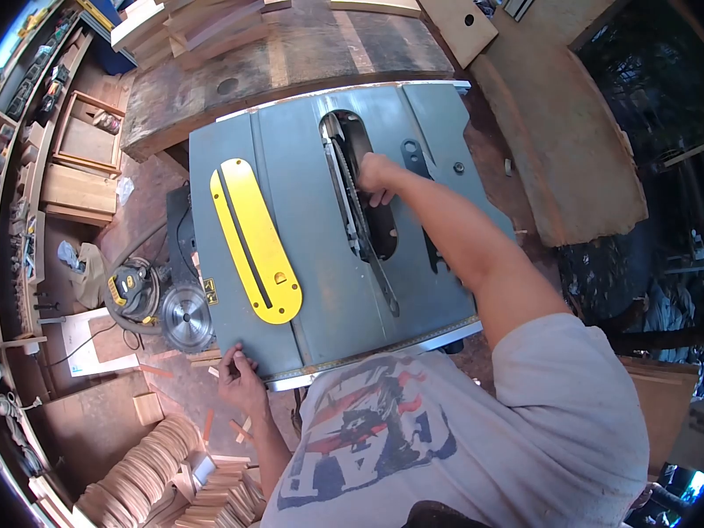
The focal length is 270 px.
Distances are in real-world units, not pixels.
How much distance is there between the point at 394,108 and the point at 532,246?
1455 mm

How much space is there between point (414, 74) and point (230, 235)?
2.043 ft

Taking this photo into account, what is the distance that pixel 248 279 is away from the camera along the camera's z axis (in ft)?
1.50

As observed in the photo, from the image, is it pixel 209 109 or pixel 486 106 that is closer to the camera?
pixel 209 109

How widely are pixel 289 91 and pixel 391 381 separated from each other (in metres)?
0.66

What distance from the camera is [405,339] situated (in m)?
0.51

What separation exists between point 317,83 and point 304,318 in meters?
0.55

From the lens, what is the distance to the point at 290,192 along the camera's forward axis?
1.654 ft

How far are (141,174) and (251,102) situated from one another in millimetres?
1303

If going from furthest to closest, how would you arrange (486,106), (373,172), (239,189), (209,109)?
1. (486,106)
2. (209,109)
3. (239,189)
4. (373,172)

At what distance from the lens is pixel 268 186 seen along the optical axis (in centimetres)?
50.3

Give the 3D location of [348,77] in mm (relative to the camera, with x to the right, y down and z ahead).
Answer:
(-12, -470, 569)

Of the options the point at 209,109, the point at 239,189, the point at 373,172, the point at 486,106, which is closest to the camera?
the point at 373,172

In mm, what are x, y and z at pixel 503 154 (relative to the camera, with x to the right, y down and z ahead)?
(1016, -734, 1509)

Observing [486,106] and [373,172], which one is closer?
[373,172]

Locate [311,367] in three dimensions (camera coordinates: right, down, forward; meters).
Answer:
(-0.077, 0.198, 0.489)

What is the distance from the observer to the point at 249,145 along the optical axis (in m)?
0.51

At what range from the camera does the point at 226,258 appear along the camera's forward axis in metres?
0.46

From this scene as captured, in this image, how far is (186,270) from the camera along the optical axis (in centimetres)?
78.1

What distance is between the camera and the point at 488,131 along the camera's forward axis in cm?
150.0

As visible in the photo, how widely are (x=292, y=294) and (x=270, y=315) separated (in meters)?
0.06

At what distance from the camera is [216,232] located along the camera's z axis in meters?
0.47
